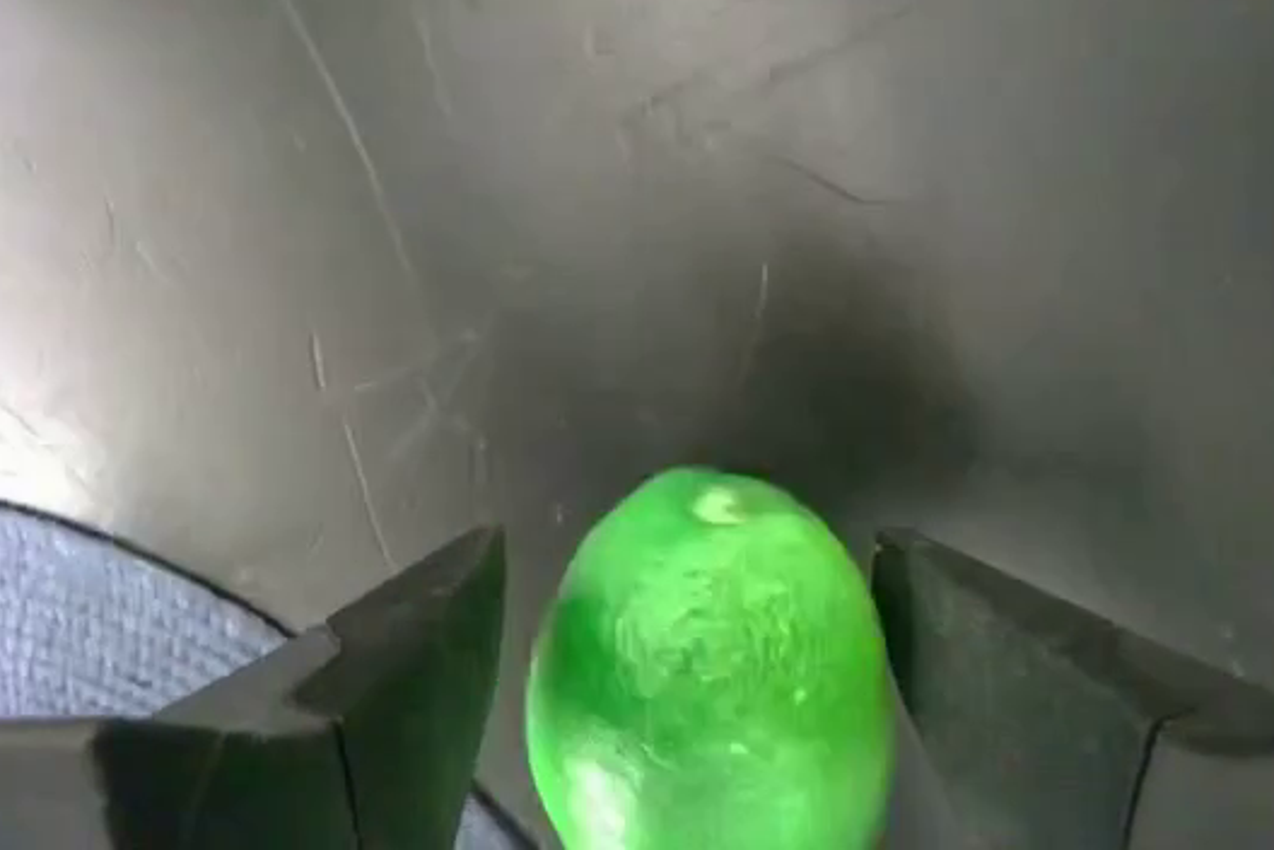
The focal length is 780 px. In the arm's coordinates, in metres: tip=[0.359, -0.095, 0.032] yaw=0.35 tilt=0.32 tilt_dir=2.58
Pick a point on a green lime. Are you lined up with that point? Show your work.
Green lime: pixel (715, 658)
Spot straight below the gripper: (694, 559)
Error right in the image ≈ 0.004 m
Error up in the image ≈ -0.007 m
Image right, in the arm's axes = (cos(yaw), sin(yaw)) = (cos(0.35), sin(0.35)) = (0.939, 0.343)
Image up, in the arm's axes = (-sin(yaw), cos(yaw)) = (-0.343, 0.939)
Move = error right * image right + error up * image up = 0.004 * (0.939, 0.343) + (-0.007) * (-0.343, 0.939) = (0.006, -0.005) m
Target = tip + move = (0.359, -0.095) + (0.006, -0.005) = (0.365, -0.100) m
Distance to move = sqrt(0.006^2 + (-0.005)^2) = 0.008 m
Lined up (within 0.02 m)? 0.008 < 0.02, so yes
